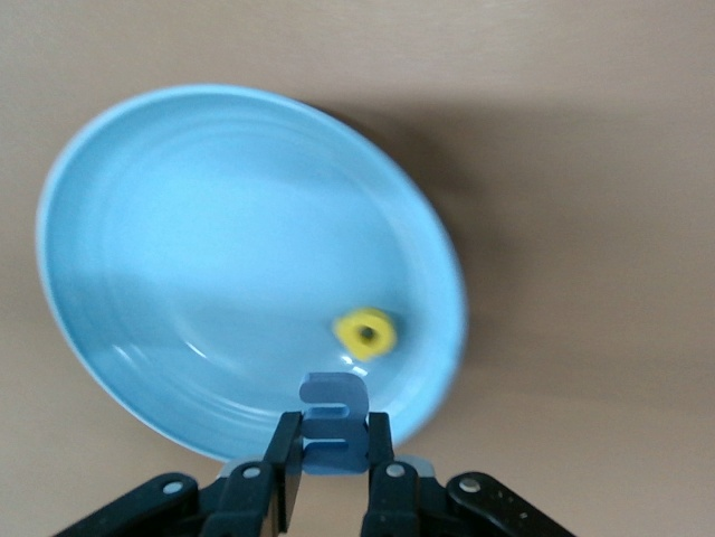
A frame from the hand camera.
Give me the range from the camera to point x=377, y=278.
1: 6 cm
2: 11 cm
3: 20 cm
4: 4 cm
3
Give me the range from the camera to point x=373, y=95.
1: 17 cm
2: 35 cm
1
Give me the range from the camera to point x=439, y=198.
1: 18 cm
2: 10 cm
1
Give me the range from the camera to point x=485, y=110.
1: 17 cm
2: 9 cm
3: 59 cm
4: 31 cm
1
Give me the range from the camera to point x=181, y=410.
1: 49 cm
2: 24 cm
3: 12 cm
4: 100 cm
2
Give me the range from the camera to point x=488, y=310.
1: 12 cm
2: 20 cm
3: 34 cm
2
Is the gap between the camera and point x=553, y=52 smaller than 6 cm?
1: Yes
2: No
2
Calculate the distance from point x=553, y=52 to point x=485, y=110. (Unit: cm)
3 cm
